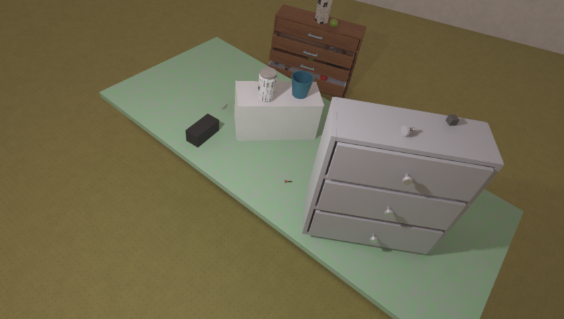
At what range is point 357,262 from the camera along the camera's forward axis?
131.5 cm

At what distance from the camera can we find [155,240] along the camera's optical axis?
6.876ft

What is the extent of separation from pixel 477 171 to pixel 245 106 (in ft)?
2.81

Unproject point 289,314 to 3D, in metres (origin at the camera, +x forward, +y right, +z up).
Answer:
(1.914, 0.038, -0.776)

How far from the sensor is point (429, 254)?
1.37m

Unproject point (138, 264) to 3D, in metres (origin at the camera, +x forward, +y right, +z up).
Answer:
(1.994, -0.752, -0.547)

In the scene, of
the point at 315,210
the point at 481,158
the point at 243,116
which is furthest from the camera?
the point at 243,116

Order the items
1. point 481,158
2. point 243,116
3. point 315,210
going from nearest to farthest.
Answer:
point 481,158 → point 315,210 → point 243,116

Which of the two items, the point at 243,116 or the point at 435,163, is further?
the point at 243,116

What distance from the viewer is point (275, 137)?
1660 millimetres

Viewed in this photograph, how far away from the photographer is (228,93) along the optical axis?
6.070 ft

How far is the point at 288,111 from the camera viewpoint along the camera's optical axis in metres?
1.56

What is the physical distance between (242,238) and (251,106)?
3.080 ft

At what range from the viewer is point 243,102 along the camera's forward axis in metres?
1.52

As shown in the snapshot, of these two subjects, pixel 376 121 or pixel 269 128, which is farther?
pixel 269 128

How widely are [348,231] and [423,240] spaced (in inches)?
10.12

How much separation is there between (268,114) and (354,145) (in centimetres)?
60.9

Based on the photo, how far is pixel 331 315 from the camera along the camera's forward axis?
6.349 ft

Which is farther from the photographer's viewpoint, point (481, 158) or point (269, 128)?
point (269, 128)

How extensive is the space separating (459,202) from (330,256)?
455 millimetres

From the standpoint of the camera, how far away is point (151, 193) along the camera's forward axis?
7.563 feet

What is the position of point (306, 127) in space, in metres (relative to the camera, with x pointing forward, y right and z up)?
(1.640, 0.104, 0.139)

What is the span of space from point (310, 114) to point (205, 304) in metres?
1.08
